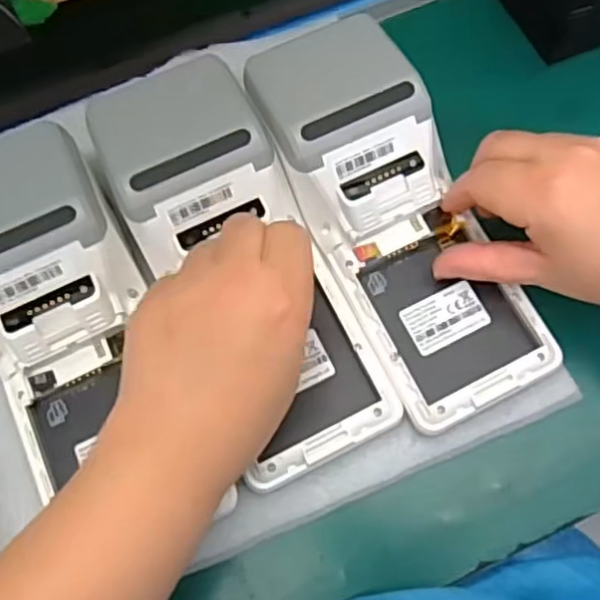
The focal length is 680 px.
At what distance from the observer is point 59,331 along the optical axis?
317 mm

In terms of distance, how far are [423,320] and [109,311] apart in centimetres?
15.1

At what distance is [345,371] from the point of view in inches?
13.04

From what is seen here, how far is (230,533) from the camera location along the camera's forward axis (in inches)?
12.33

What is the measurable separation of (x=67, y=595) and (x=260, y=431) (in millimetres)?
85

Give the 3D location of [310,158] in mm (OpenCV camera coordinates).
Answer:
(5, -67, 316)

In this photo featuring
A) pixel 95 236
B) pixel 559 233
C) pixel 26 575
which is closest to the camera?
pixel 26 575

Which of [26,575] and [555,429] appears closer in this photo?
[26,575]

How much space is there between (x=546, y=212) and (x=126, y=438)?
0.19 m

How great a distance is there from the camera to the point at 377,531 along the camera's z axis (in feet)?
1.08

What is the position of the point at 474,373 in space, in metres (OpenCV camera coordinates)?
(0.084, 0.034, 0.325)

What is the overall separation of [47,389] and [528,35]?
0.34m

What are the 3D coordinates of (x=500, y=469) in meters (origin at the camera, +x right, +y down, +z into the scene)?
(0.096, 0.080, 0.326)

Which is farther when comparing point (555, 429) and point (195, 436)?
point (555, 429)

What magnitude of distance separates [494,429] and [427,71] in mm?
230

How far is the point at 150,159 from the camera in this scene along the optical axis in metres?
0.31

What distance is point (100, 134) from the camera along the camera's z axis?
1.074 ft

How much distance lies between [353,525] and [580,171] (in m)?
0.19

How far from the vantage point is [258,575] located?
0.32 meters

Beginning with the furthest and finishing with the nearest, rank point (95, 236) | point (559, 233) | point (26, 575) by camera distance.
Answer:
point (95, 236) > point (559, 233) > point (26, 575)

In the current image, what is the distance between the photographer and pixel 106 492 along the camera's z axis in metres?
0.25

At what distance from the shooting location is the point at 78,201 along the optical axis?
1.013ft

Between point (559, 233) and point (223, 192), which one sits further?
point (223, 192)
